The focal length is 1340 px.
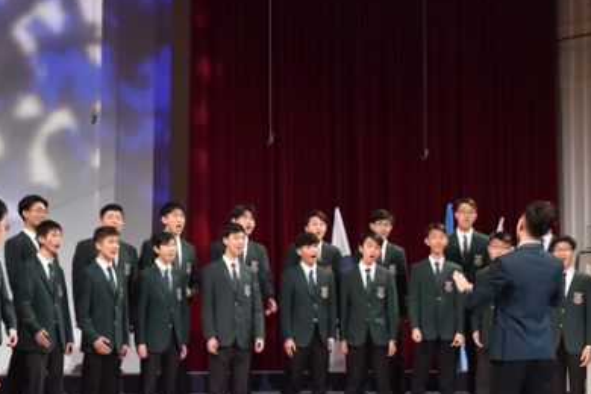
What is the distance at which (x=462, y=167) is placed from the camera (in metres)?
11.1

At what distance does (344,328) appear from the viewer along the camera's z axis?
7.98m

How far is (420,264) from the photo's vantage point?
8.05 meters

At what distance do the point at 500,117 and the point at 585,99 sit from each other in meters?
0.75

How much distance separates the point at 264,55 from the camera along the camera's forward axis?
10.0 m

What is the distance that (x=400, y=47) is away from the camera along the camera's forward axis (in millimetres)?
10852

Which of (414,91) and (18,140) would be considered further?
(414,91)

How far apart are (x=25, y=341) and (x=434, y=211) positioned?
4920mm

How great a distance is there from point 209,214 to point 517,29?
3.41m

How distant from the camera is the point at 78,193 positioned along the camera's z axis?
920 centimetres

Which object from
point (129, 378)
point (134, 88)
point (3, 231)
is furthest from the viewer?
point (134, 88)

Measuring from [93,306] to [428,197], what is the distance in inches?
170

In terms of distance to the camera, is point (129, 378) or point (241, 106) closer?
point (129, 378)

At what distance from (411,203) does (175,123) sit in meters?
2.13

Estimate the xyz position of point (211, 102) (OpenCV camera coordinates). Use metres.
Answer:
(-0.61, -0.68, 9.71)

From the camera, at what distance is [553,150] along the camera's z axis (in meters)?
11.4

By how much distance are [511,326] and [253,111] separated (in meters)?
5.11

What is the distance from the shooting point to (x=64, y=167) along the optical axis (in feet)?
30.0

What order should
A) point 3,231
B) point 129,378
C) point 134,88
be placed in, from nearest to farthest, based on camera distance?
point 3,231 → point 129,378 → point 134,88

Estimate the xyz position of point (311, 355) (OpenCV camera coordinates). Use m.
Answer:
(0.09, 0.94, 7.90)

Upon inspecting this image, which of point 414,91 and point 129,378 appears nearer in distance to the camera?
point 129,378

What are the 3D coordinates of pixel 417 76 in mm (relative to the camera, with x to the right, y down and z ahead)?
(990, -976, 10914)

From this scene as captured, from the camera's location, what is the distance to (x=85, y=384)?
7063 millimetres
